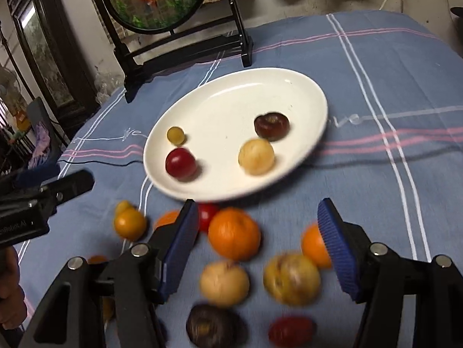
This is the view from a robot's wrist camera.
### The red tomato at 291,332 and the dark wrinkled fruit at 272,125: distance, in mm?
219mm

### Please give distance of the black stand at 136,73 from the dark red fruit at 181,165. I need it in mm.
478mm

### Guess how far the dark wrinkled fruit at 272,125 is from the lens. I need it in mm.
281mm

